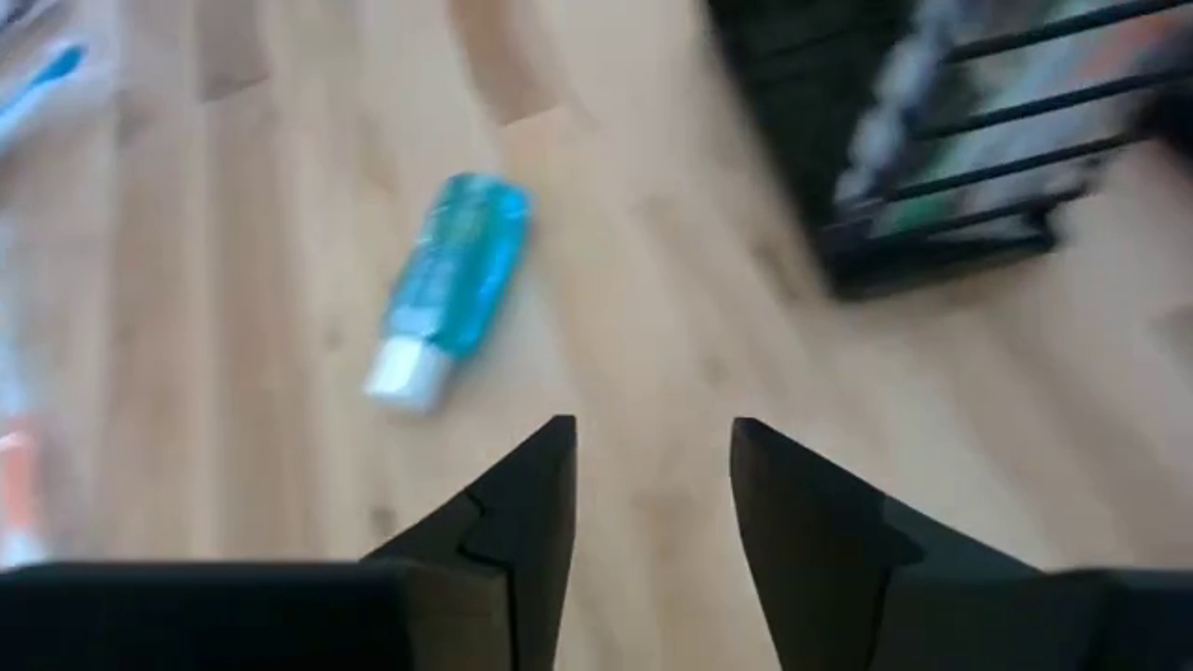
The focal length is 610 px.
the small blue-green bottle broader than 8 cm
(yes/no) no
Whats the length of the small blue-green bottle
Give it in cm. My estimate is 9.3 cm.
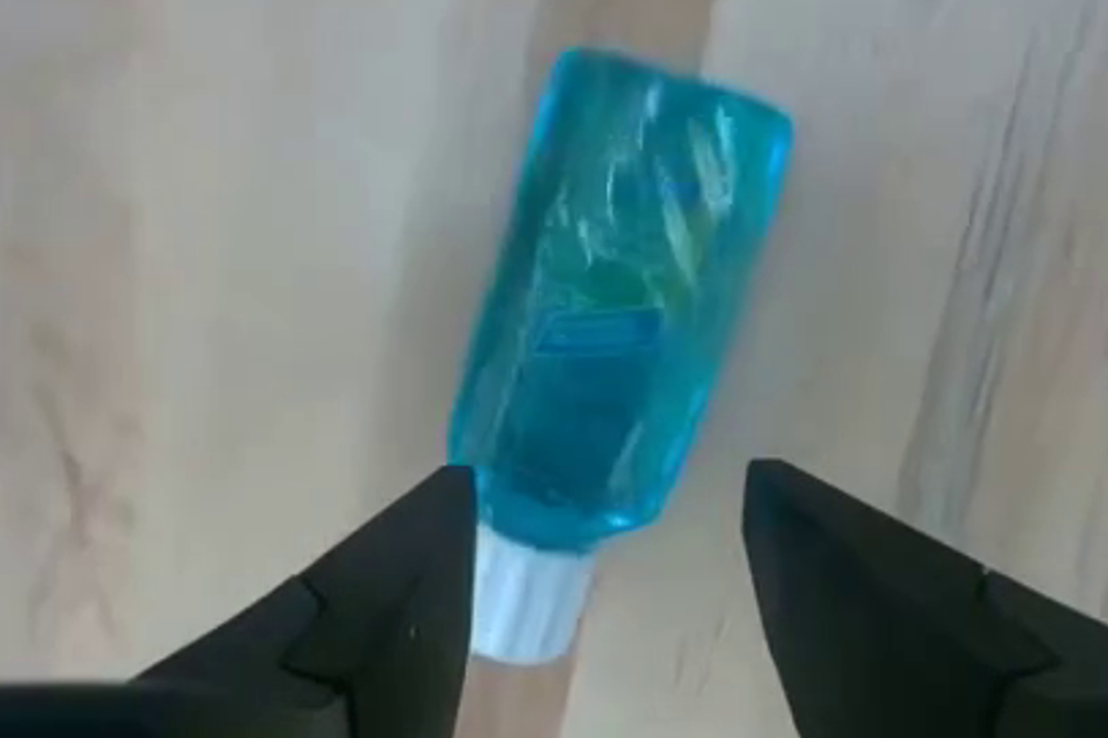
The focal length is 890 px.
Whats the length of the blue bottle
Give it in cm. My estimate is 9.1 cm.
